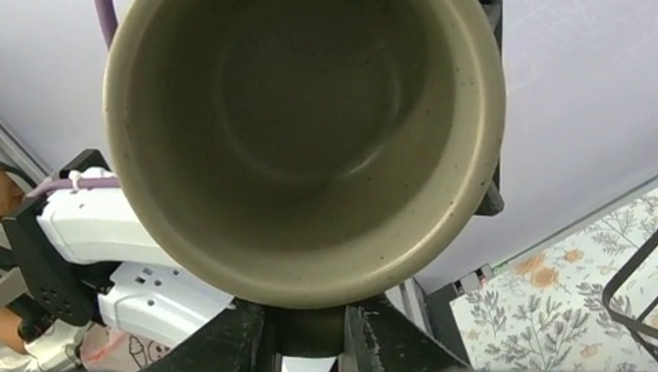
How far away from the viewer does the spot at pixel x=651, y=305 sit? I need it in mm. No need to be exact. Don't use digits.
four hundred ninety-five millimetres
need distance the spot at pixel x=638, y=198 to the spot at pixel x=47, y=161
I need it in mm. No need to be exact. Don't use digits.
six hundred ninety-three millimetres
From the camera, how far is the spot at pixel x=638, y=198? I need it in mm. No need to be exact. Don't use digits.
six hundred fifty-six millimetres
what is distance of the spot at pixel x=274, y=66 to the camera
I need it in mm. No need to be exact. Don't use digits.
one hundred thirty-nine millimetres
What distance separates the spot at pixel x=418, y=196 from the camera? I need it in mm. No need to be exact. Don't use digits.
one hundred seventeen millimetres
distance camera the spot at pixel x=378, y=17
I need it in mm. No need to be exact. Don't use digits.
one hundred twenty-eight millimetres
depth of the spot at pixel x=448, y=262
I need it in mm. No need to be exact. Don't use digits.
seven hundred eighty-eight millimetres
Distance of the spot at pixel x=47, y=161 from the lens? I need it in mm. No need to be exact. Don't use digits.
seven hundred twenty-six millimetres
